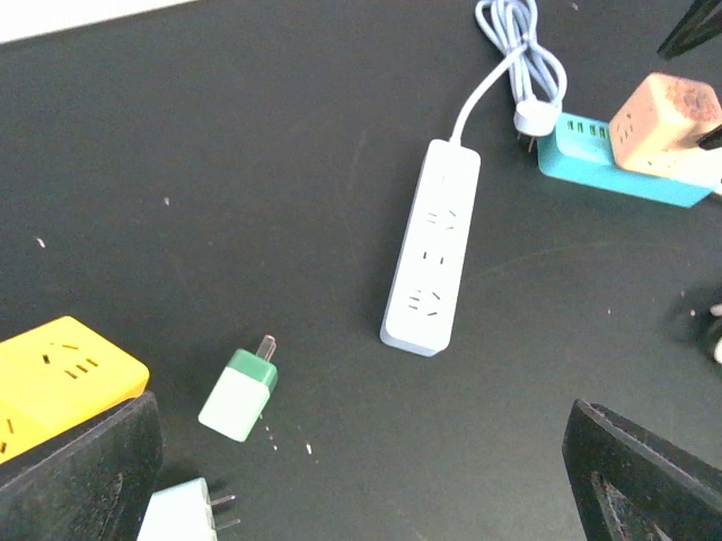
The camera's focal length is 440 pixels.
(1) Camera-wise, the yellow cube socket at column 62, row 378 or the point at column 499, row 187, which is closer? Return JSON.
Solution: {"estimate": "yellow cube socket at column 62, row 378"}
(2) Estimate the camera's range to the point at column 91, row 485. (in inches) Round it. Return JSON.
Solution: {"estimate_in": 3}
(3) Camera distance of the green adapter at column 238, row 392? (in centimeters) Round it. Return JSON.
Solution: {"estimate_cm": 24}
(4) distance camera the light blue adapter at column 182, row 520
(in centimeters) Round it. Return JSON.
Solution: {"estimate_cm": 23}
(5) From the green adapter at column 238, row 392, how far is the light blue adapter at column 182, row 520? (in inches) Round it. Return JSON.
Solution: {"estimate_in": 3}
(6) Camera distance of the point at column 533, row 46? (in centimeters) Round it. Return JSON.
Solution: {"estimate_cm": 43}
